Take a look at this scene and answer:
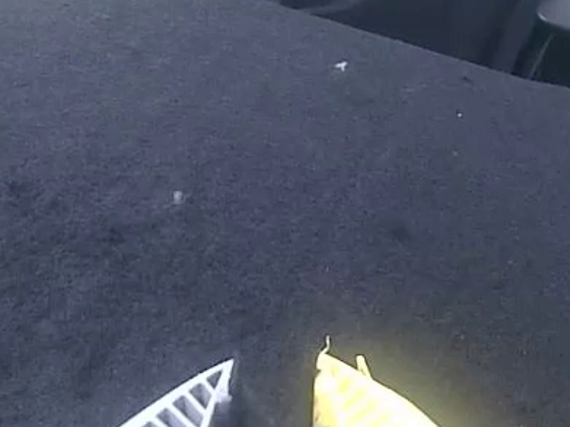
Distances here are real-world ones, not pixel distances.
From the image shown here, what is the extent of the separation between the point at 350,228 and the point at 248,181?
55 millimetres

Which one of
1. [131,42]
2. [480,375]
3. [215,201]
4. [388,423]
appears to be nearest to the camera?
[388,423]

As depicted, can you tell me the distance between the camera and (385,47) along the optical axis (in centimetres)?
42.8

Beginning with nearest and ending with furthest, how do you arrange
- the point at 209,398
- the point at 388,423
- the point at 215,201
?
the point at 388,423 < the point at 209,398 < the point at 215,201

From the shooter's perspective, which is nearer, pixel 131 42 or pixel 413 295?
pixel 413 295

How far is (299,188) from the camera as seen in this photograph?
31.8 centimetres

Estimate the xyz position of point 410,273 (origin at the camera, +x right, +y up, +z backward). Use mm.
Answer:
(54, -26, -284)

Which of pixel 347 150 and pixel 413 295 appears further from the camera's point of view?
pixel 347 150

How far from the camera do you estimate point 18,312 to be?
0.249 metres

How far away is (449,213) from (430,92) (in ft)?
0.348

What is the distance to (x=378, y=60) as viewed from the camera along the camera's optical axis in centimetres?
41.5

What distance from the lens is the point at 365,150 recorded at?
347mm

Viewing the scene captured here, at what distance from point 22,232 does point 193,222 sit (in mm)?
69

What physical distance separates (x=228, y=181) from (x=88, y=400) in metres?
0.127

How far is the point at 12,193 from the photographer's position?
295 millimetres

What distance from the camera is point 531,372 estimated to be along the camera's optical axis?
0.827 ft

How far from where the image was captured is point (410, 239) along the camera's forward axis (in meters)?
0.300

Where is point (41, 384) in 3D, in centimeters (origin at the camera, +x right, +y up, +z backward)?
(-8.3, -5.9, -22.9)

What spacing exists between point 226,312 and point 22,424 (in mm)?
81

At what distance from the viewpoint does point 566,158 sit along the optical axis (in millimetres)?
360

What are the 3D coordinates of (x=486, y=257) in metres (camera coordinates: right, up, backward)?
(0.091, -0.020, -0.296)

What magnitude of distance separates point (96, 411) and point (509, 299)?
0.172m

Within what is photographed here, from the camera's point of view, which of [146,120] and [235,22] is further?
[235,22]
